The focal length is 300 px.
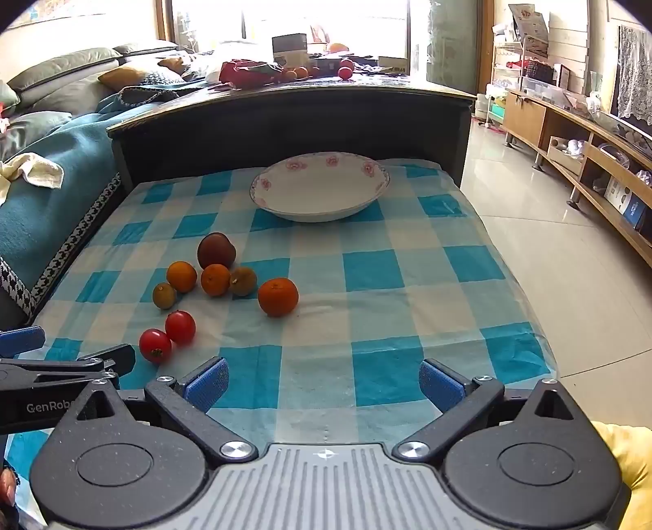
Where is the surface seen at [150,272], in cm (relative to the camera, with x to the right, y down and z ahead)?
(-20.4, -1.7, 30.7)

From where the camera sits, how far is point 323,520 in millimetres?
36

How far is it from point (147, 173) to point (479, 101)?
96.68 inches

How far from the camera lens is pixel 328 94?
371 mm

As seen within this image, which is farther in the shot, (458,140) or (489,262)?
(458,140)

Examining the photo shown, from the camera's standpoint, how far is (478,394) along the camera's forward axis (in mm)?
75

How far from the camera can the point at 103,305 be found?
0.888 feet

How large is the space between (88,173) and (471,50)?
9.637 feet

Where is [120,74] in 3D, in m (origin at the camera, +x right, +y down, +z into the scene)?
(-0.910, -0.937, 0.836)

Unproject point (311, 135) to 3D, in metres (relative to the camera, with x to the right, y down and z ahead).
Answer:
(-0.023, -0.234, 0.423)

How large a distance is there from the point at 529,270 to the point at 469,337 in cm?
63.1

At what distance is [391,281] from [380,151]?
0.897 ft

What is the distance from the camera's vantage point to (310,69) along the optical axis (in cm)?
58.5

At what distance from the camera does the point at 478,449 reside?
0.161 feet

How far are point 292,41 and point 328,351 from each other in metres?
0.72

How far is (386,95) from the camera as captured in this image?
1.204ft

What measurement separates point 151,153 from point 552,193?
1.45 meters

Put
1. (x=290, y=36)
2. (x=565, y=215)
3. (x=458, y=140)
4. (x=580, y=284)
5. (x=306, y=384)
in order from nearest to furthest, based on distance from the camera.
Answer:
(x=306, y=384)
(x=458, y=140)
(x=290, y=36)
(x=580, y=284)
(x=565, y=215)

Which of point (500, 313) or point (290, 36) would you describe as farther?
point (290, 36)

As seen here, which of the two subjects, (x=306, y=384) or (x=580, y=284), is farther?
(x=580, y=284)

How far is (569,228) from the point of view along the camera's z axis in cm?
81.9

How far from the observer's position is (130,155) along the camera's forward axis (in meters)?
0.42

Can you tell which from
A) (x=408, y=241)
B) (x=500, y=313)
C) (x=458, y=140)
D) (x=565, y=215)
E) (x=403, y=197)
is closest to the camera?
(x=500, y=313)
